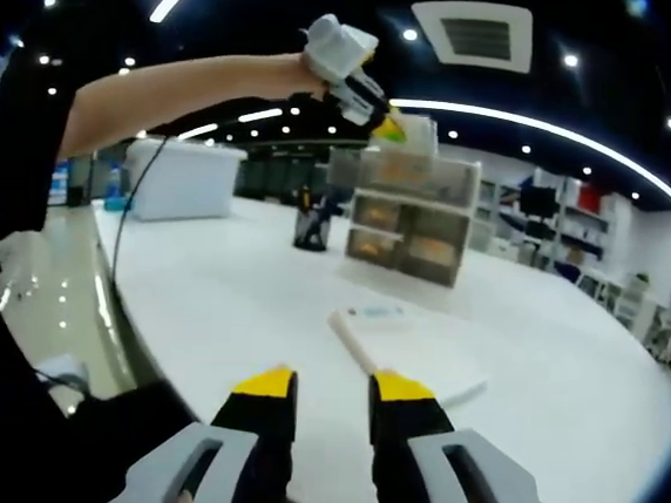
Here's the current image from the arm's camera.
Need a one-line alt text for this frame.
Wide-angle wrist view of a gripper over a white table in an office, with another gripper raised near a small organizer.
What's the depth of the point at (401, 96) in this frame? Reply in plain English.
Maybe 3.372m.
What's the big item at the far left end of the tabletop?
A white lidded storage bin
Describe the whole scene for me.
A gripper with yellow-tipped fingers points across a white table holding a notepad, a dark pen holder, a small organizer and a white bin. On the left, an outstretched arm leads to a second gripper device held up over the organizer. Behind is a bright office with a dark ceiling, strip lights and shelving.
